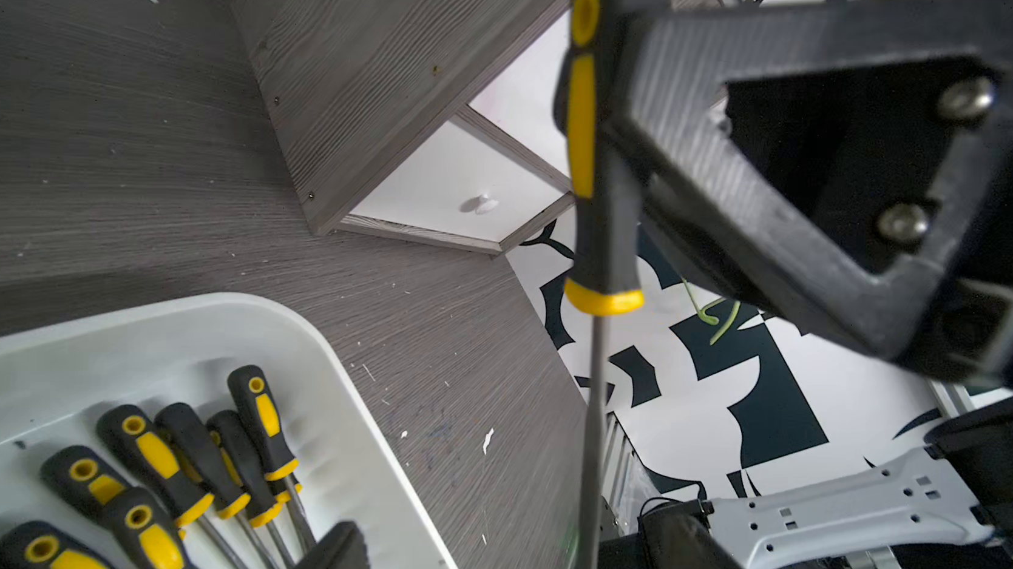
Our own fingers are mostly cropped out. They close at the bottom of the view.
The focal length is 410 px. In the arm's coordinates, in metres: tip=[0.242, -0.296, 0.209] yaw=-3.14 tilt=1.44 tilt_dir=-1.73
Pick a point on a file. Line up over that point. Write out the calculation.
File: pixel (582, 152)
Going straight down, the gripper lands at: (507, 544)
Error right in the image ≈ -0.050 m (measured parallel to the ground, though from here the point appears right of the landing spot)
Error up in the image ≈ 0.027 m
Image right, in the arm's axes = (cos(yaw), sin(yaw)) = (cos(-3.14), sin(-3.14)) = (-1.000, -0.002)
Image up, in the arm's axes = (-sin(yaw), cos(yaw)) = (0.002, -1.000)
Move = error right × image right + error up × image up = -0.050 × (-1.000, -0.002) + 0.027 × (0.002, -1.000) = (0.050, -0.027) m
Target = tip + move = (0.242, -0.296) + (0.050, -0.027) = (0.292, -0.323) m
Distance to move = √(0.050² + (-0.027)²) = 0.057 m
Lined up already (within 0.02 m)? 0.057 ≥ 0.02, so no
